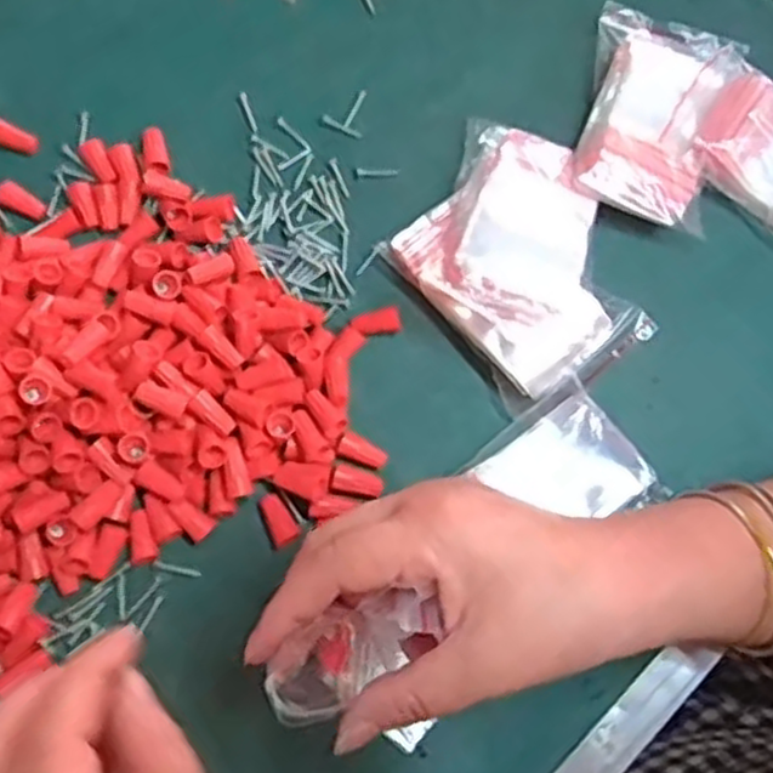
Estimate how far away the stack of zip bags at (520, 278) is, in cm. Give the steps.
Endpoints: (466, 139), (655, 332)
Real size ~ 12.3 cm
Apparent size = sqrt((655 - 466)**2 + (332 - 139)**2) = 270 px
Focal length ~ 870 px
Distance from the camera = focal length * real size / apparent size = 870 * 12.3 / 270 = 39.6 cm
